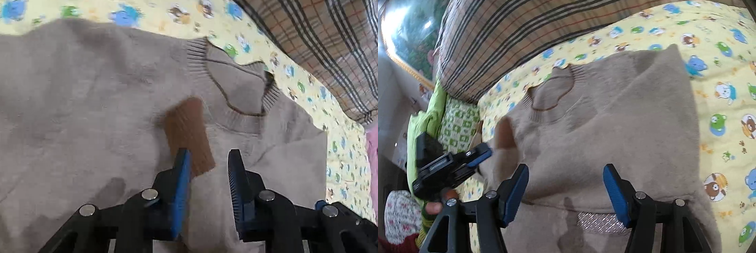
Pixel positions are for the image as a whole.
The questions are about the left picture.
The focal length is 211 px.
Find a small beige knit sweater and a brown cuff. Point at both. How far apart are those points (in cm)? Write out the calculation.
Small beige knit sweater: at (54, 89), depth ≈ 13.9 cm
Brown cuff: at (189, 132), depth ≈ 18.4 cm
Offset in the image plane ≈ 11.6 cm
Depth offset = 18.4 - 13.9 = 4.5 cm
Distance = √(offset in the image plane² + depth offset²) = √(11.6² + 4.5²) = 12.4 cm
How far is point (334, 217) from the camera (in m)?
0.061
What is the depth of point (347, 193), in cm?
42.2
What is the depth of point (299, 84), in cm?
42.3
